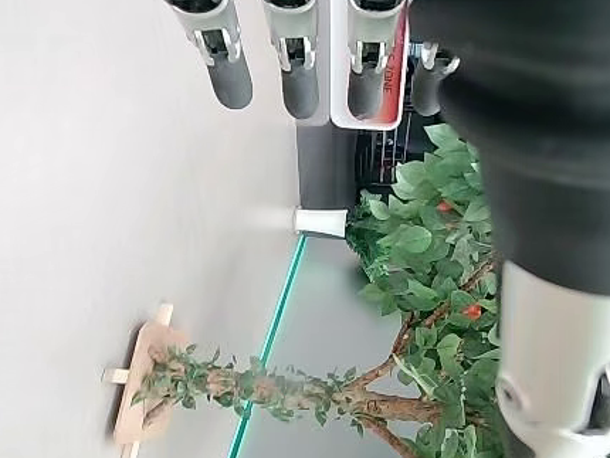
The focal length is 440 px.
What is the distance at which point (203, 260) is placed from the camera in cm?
126.5

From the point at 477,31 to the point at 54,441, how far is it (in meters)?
0.882

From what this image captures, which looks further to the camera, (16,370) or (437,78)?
(16,370)

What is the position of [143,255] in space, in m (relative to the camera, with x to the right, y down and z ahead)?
(-0.333, 0.060, 0.990)

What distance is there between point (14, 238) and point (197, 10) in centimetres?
68.4

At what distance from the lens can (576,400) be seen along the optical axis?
79 mm

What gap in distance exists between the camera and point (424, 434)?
822 millimetres

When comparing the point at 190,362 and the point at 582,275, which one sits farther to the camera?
the point at 190,362

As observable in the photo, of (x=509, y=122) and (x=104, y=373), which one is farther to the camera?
(x=104, y=373)

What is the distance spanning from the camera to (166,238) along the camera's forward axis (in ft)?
3.540

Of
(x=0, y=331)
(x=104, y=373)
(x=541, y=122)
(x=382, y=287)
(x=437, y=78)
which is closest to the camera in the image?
(x=541, y=122)

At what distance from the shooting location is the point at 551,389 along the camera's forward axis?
81 millimetres

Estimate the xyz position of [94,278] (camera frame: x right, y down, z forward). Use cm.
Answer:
(-36.5, 9.1, 84.1)

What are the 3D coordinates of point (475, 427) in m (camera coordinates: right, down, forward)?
(0.287, 0.336, 0.703)

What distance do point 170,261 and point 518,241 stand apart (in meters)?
1.089

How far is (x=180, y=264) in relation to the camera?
1.140 meters

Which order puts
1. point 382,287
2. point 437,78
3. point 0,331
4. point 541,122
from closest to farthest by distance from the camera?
point 541,122 → point 437,78 → point 0,331 → point 382,287

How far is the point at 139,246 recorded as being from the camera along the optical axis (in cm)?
97.9

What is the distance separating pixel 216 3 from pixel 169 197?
1.004 m

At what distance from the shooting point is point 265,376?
950mm

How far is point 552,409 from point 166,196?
3.479ft

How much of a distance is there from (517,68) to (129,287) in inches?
38.29

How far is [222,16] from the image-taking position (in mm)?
135
